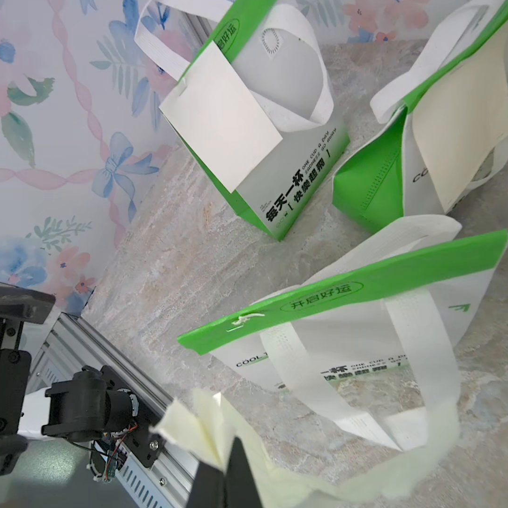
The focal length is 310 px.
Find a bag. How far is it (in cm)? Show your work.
Position in the image: (267, 153)
Opposite edges: (176, 132), (327, 76)
Size in pixels = √((327 - 176)² + (132 - 76)²) = 161 px
Actual size ≈ 19.4 cm
Depth = focal length · actual size / size in pixels = 310 · 19.4 / 161 = 37.4 cm
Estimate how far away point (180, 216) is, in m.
0.67
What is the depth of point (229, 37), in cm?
34.9
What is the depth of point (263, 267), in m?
0.54
